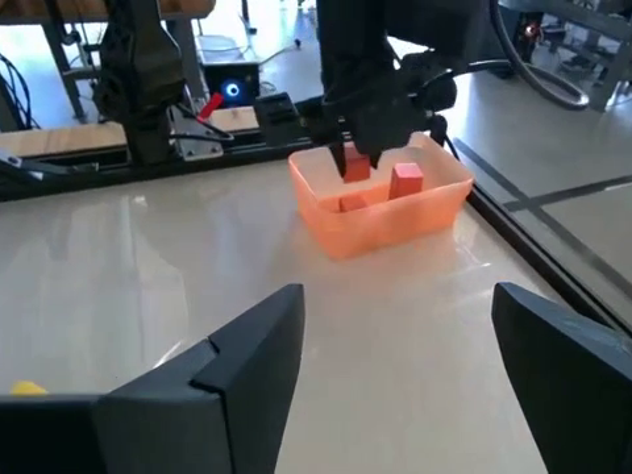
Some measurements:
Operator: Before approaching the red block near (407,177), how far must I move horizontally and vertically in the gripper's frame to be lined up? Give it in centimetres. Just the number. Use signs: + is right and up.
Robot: (3.2, -5.4)
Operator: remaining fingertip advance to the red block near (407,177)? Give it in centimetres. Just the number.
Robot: 37.1
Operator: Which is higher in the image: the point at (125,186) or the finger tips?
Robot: The point at (125,186)
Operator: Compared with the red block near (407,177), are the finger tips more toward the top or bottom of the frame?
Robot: Bottom
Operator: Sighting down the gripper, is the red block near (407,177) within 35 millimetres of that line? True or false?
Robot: False
